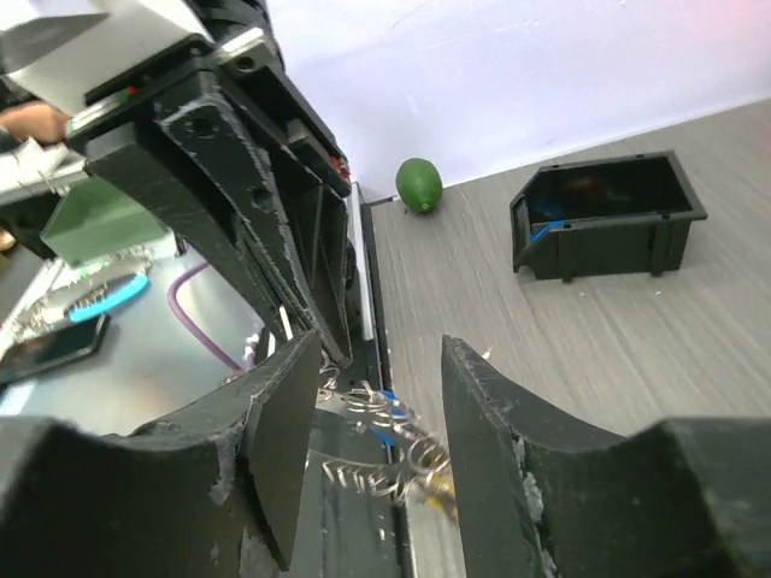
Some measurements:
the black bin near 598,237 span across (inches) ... 5.1
